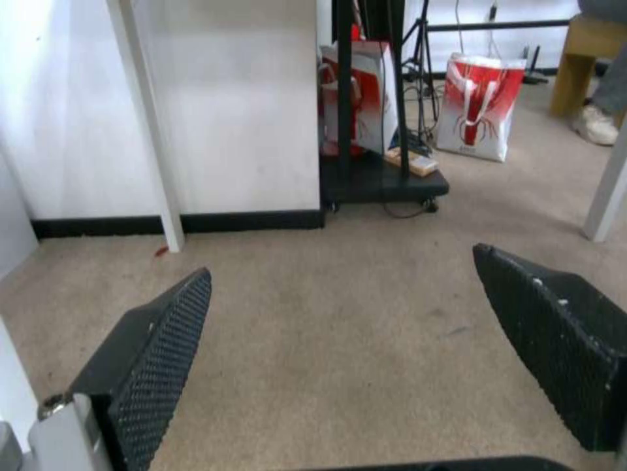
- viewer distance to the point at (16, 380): 43.1 cm
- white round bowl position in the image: white round bowl not visible
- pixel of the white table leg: (149, 124)
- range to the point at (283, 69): 81.7 cm
